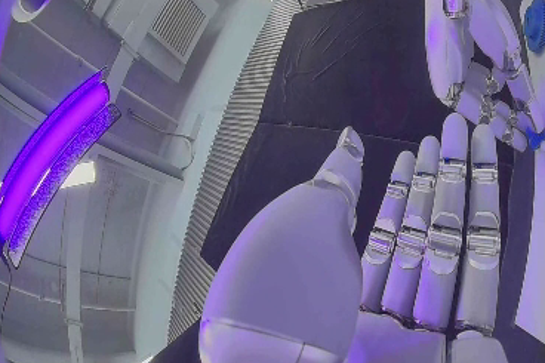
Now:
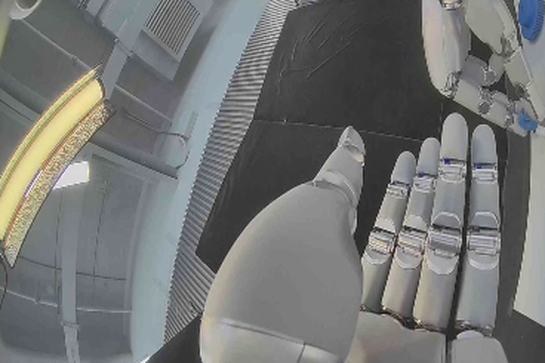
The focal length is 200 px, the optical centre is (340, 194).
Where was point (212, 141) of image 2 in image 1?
[217, 143]
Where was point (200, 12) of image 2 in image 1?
[206, 15]
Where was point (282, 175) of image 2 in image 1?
[286, 178]
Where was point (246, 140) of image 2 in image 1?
[251, 143]
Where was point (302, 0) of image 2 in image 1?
[308, 3]
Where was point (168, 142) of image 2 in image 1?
[173, 144]
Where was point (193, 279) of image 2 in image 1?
[197, 280]
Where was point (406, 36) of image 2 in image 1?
[410, 40]
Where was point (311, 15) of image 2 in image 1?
[316, 18]
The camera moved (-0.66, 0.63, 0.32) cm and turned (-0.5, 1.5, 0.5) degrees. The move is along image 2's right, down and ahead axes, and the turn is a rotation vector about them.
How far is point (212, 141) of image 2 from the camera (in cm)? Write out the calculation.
Match in image 1: (217, 143)
Lens distortion: too large to triangulate
Depth ≈ 131.4 cm
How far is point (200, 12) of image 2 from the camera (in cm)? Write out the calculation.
Match in image 1: (206, 15)
Lens distortion: too large to triangulate
Depth ≈ 138.9 cm
